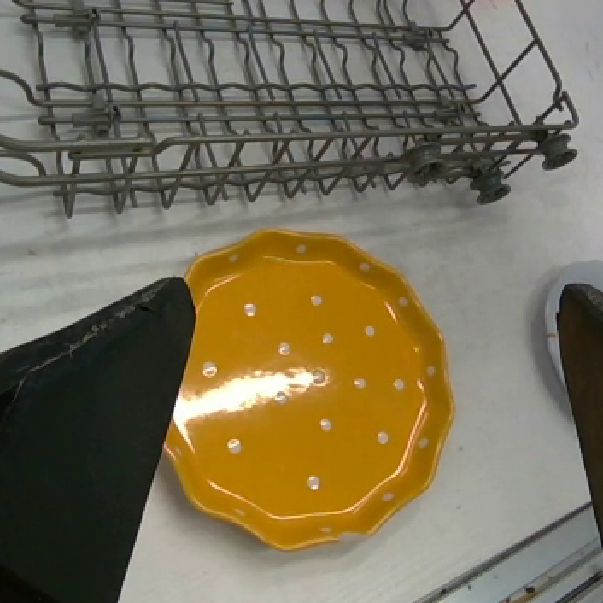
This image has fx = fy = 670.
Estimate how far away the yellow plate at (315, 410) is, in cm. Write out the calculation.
Real span ≈ 19.3 cm
Opposite edges: (294, 546), (333, 236)
Apparent span = √((333 − 294)² + (546 − 236)²) = 312 px
Depth = focal length × real span / apparent span = 670 × 19.3 / 312 = 41.4 cm
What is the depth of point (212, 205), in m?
0.46
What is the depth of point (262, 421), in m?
0.40
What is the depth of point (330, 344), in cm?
43.9
